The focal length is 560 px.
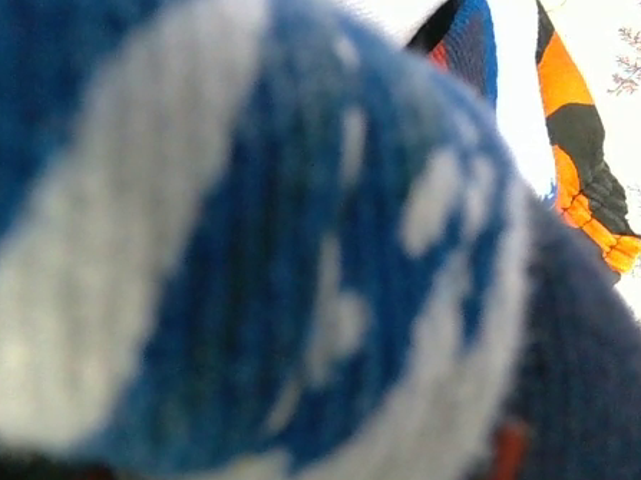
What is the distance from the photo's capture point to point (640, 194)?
0.187 m

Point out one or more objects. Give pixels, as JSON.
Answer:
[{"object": "blue patterned cloth", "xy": [204, 189]}]

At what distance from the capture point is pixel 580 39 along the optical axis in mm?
183

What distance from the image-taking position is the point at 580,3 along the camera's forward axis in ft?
0.597

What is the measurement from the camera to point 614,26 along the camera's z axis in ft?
0.598
